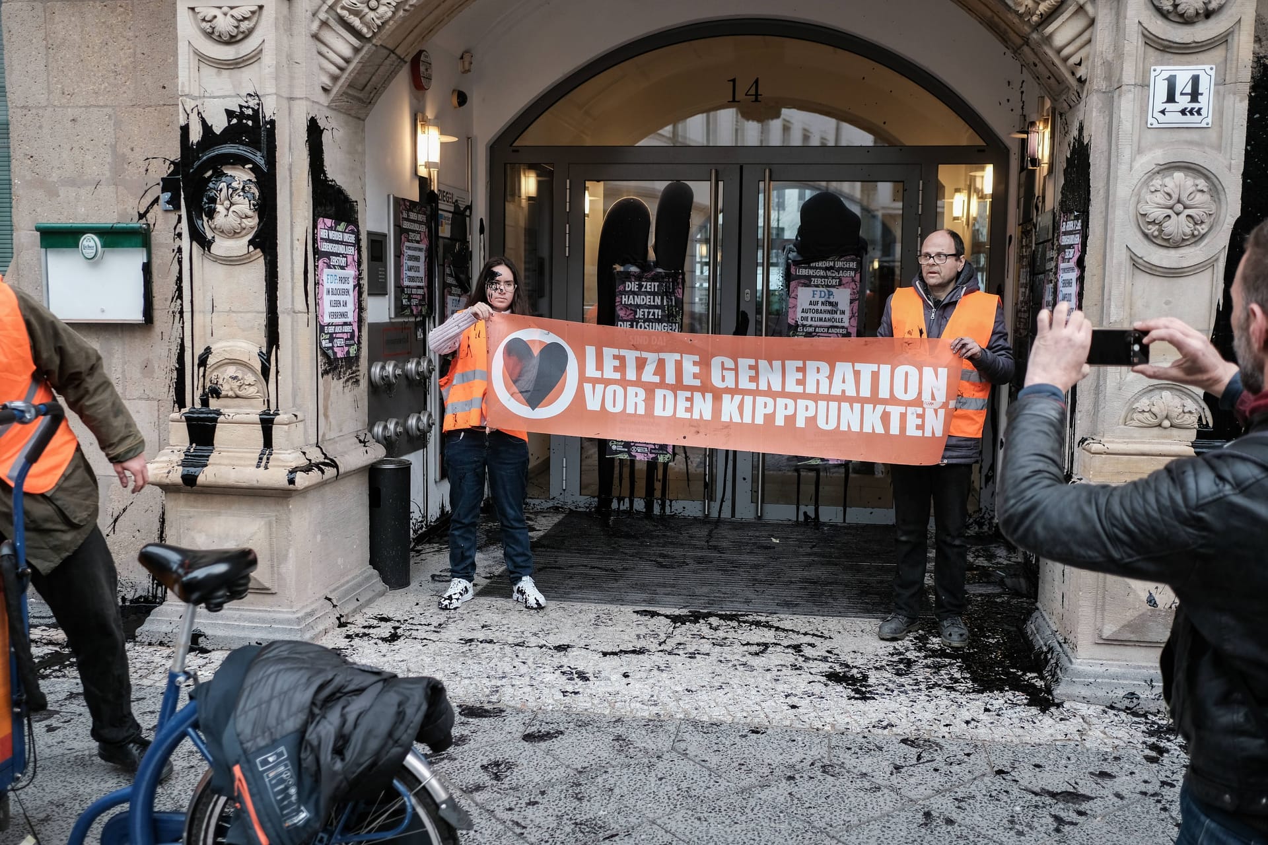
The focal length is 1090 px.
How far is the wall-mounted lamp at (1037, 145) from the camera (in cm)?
658.2
